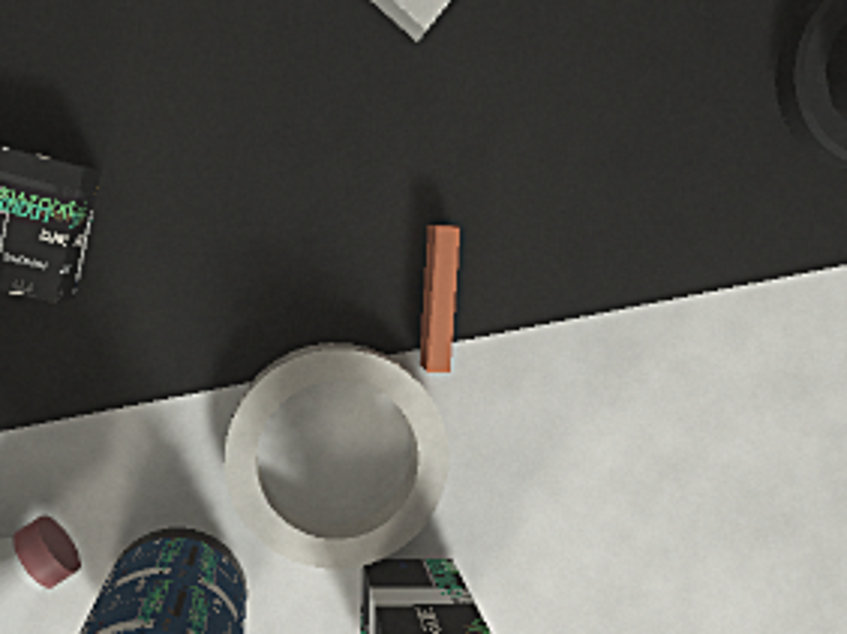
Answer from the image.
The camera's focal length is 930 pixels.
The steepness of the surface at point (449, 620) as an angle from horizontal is 90°.
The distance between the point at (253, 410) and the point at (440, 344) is 4 inches.
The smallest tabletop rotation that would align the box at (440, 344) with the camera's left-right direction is 86°.
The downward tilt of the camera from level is 80°.
